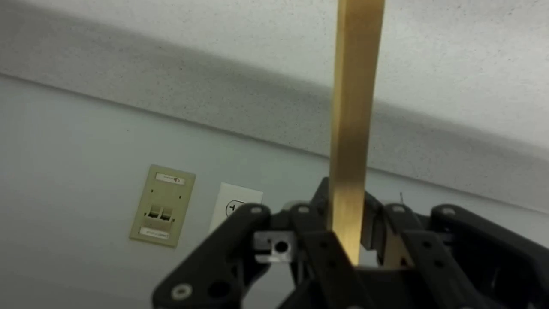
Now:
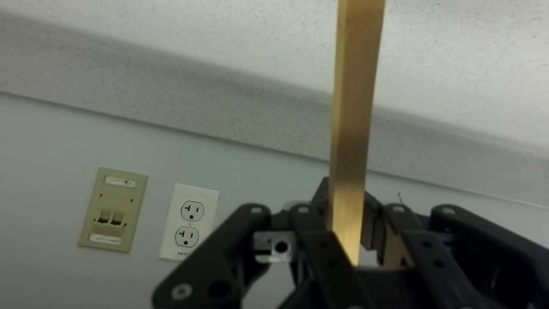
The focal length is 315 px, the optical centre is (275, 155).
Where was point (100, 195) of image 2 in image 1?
[151, 190]
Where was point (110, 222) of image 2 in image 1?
[160, 217]
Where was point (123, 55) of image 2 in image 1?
[177, 58]
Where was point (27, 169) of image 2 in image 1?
[86, 163]
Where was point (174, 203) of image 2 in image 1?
[219, 201]
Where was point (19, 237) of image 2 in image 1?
[77, 227]
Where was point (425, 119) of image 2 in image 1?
[470, 128]
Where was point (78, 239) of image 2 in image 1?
[129, 231]
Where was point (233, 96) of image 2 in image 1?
[278, 100]
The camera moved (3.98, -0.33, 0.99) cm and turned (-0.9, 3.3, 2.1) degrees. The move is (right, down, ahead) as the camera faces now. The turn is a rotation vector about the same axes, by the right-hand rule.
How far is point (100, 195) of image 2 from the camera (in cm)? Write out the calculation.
In image 1: (151, 190)
Lens distortion: small
With the camera's turn undone = (151, 190) rotated by (0.9, -3.3, -2.1) degrees = (131, 191)
Shift in x = 131 - 100 = 31 px
Pixels from centre = 131 - 275 = -144 px
Depth = (focal length * move right - pixels from centre * move ahead) / shift = (315 * 3.98 - (-144) * 0.99) / 31 = (1253.7 - (-142.56)) / 31 = 1396.26 / 31 = 45.0 cm
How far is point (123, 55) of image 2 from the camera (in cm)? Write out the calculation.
In image 1: (177, 58)
Lens distortion: small
With the camera's turn undone = (177, 58) rotated by (0.9, -3.3, -2.1) degrees = (152, 55)
Shift in x = 152 - 123 = 29 px
Pixels from centre = 152 - 275 = -123 px
Depth = (focal length * move right - pixels from centre * move ahead) / shift = (315 * 3.98 - (-123) * 0.99) / 29 = (1253.7 - (-121.77)) / 29 = 1375.47 / 29 = 47.4 cm
